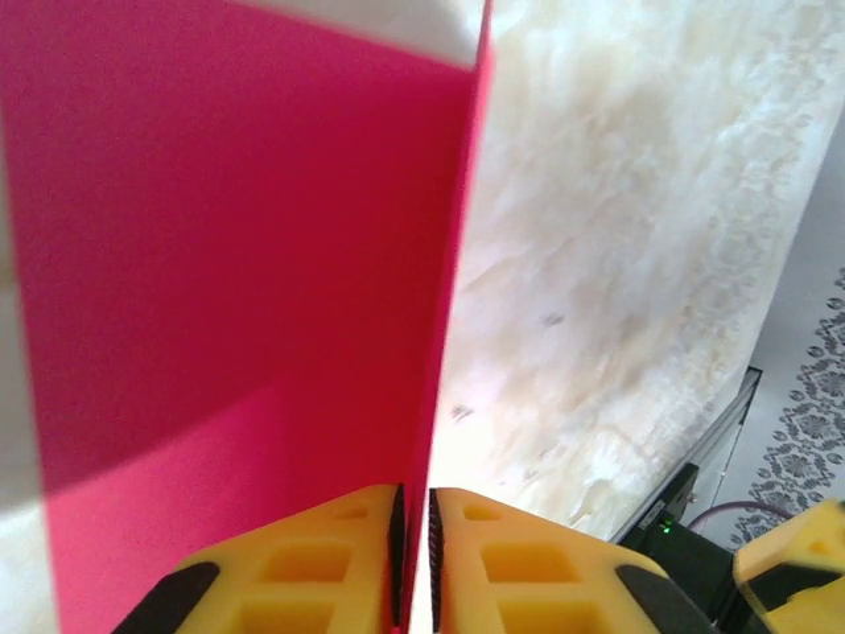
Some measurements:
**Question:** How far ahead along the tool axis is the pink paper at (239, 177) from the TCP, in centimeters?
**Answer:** About 2 centimeters.

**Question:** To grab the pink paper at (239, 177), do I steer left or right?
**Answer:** Left.

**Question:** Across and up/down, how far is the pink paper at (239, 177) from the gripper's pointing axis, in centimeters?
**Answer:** 3 centimeters to the left, 5 centimeters up.

